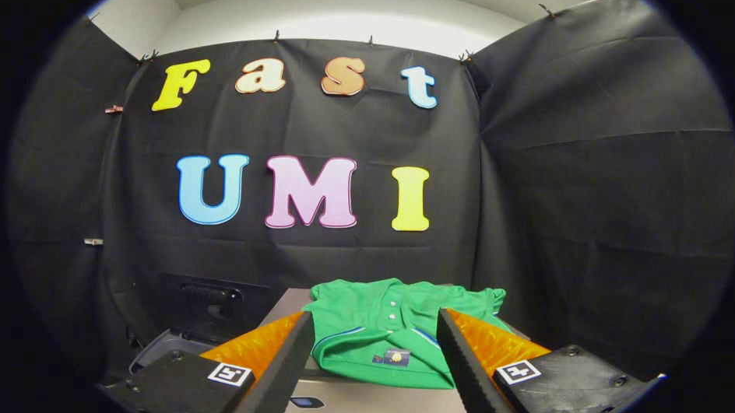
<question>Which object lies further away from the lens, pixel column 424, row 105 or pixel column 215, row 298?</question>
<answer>pixel column 424, row 105</answer>
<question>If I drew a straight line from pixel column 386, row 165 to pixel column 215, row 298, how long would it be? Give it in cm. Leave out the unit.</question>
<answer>84.1</answer>
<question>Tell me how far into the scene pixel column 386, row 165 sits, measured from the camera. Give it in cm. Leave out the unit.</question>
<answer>105.0</answer>
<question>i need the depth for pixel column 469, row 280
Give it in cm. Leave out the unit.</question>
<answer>102.6</answer>
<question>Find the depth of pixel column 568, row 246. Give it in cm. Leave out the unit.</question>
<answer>59.1</answer>
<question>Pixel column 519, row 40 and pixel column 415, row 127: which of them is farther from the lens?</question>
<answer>pixel column 415, row 127</answer>
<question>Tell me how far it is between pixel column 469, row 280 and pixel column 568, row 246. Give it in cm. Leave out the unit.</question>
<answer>52.0</answer>
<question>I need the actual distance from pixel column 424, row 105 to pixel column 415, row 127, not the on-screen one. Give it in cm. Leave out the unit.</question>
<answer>14.8</answer>
